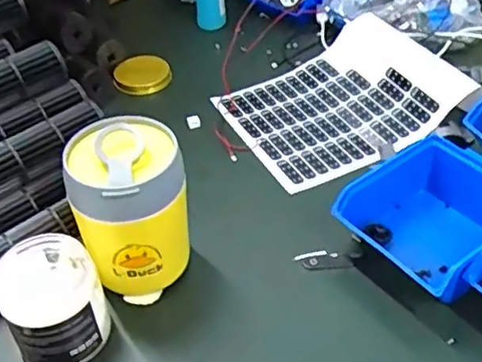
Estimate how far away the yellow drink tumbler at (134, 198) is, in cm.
50.6
